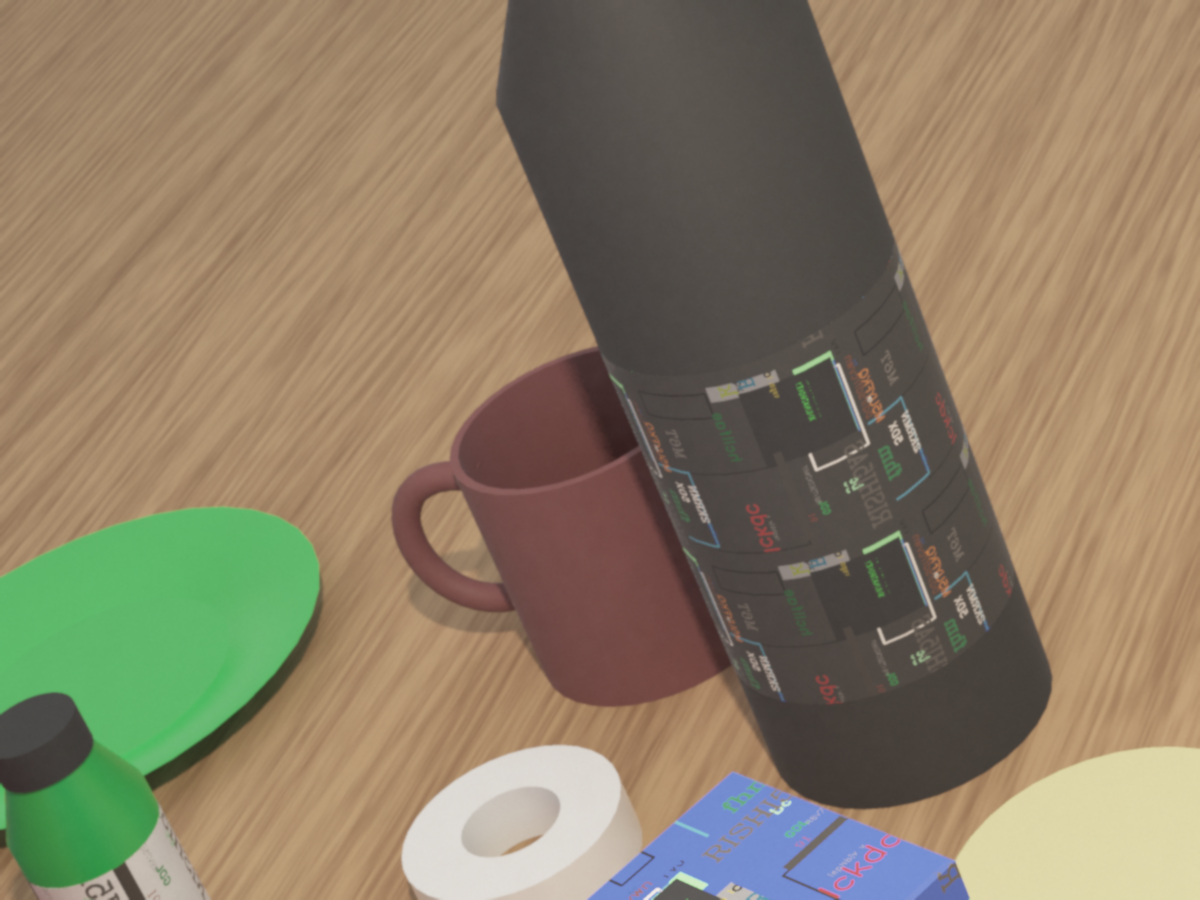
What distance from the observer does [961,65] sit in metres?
1.36

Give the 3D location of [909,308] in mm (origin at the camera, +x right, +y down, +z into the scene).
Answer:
(85, -39, 922)

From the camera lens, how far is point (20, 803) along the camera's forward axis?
38.07 inches

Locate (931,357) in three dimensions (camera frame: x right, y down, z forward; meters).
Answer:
(0.093, -0.026, 0.933)

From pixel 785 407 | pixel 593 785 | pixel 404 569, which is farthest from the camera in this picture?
pixel 404 569

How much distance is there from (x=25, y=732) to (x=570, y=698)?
0.19 meters

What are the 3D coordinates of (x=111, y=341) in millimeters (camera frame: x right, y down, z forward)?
(-210, -47, 1438)

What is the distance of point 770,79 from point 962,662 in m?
0.19

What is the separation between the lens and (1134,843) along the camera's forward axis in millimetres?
731

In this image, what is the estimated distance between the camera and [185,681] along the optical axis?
116.7 cm

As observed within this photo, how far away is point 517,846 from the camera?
3.349 feet

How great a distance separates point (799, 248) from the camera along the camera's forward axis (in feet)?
2.90

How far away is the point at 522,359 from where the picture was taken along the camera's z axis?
4.224 feet

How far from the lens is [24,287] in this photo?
1.52m

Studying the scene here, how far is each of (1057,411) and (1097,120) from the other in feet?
0.67

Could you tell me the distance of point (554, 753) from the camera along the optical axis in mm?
1021

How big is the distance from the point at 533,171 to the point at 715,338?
0.216 ft

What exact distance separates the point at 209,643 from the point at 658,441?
12.17 inches

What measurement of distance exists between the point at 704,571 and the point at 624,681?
115 mm

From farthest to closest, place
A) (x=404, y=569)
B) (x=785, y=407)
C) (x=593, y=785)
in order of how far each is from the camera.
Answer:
1. (x=404, y=569)
2. (x=593, y=785)
3. (x=785, y=407)

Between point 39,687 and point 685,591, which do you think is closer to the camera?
point 685,591

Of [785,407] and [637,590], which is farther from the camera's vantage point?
[637,590]
